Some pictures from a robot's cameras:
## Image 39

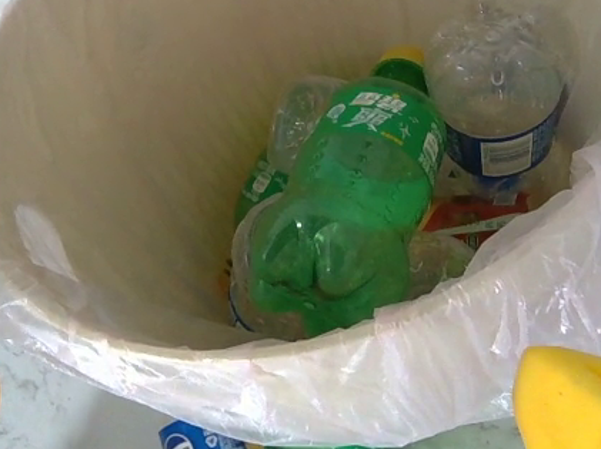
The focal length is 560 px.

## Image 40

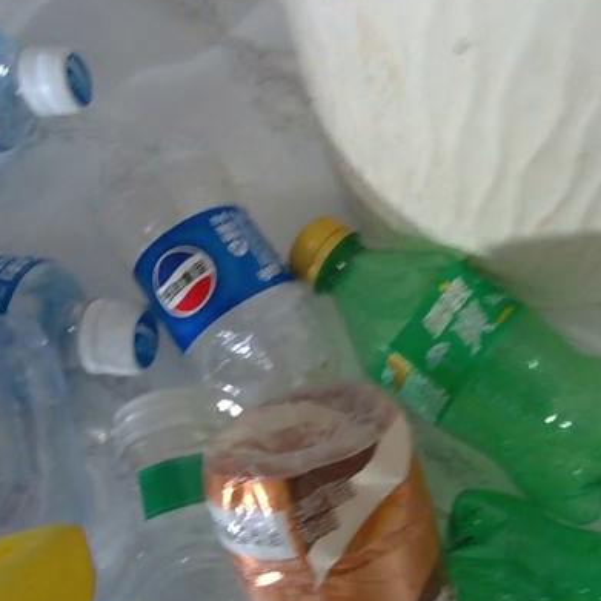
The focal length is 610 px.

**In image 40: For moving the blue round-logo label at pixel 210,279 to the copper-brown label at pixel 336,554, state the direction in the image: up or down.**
down

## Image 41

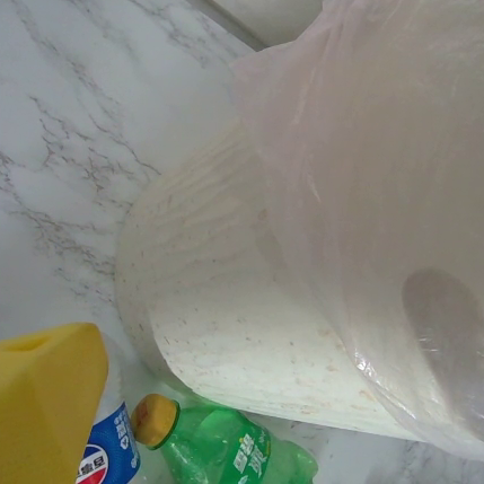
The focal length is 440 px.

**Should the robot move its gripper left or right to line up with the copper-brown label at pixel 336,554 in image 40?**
left

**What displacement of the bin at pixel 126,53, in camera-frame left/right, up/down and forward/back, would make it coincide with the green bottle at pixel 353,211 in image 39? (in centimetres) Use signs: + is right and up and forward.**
10.8, -7.8, -10.6

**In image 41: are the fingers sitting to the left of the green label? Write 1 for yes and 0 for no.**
0

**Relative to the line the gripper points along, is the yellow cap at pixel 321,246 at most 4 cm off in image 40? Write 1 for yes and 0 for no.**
1

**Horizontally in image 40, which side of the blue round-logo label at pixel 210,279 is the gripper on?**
right

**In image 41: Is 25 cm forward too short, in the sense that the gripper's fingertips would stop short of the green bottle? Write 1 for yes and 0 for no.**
0

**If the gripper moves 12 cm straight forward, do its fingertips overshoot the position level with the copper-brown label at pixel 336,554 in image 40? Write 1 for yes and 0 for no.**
1

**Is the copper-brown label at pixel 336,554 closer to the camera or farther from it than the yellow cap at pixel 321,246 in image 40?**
closer

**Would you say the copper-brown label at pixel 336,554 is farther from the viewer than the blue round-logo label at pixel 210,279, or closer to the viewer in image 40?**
closer

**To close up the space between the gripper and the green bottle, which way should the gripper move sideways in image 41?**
left

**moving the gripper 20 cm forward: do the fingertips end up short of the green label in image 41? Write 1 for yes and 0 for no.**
0

